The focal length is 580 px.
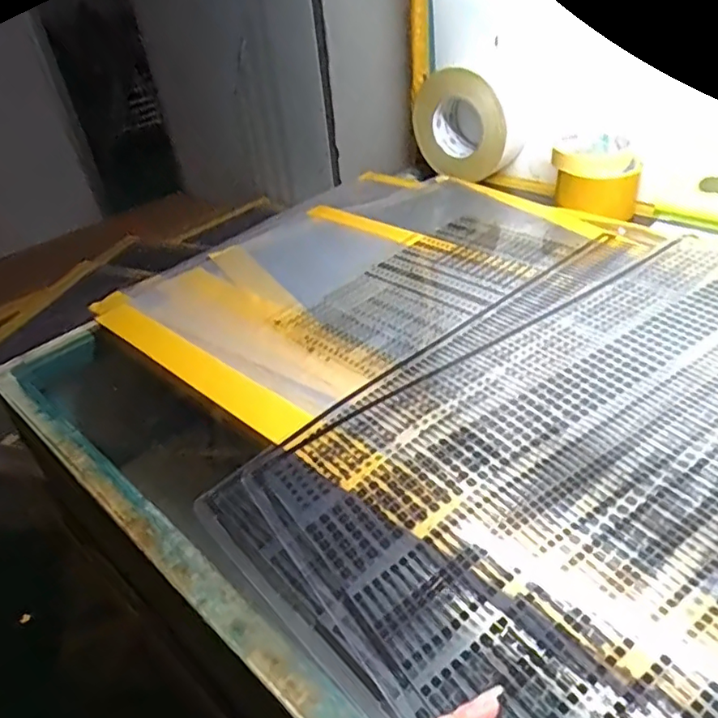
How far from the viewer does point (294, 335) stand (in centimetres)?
50.8

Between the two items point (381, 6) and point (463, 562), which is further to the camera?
point (381, 6)

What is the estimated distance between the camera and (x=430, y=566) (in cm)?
32.1

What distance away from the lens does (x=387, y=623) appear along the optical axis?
30.4cm

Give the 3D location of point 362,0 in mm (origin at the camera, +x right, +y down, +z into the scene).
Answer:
(6, -579, 935)

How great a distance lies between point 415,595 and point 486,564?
4.2 centimetres

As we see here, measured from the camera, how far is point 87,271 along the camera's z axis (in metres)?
1.155

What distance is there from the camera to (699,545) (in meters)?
0.310

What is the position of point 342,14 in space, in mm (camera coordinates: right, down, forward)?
(-27, -557, 937)

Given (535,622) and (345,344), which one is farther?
(345,344)

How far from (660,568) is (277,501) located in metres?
0.220

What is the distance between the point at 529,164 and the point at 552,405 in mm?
470

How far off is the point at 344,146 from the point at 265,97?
0.211m

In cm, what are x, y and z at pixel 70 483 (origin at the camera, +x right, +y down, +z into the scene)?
(-46.2, 19.9, 92.7)

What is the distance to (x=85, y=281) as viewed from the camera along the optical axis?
3.792ft

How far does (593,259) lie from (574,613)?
15.03 inches

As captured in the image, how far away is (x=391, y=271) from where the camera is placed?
59.1cm

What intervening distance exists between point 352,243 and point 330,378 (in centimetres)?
21.9

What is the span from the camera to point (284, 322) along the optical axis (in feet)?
1.727

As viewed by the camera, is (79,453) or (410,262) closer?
(79,453)

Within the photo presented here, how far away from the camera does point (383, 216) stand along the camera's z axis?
79.2cm

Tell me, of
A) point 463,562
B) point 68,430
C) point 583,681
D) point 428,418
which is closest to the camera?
point 583,681

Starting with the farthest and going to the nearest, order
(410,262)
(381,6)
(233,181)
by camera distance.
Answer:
(233,181), (381,6), (410,262)
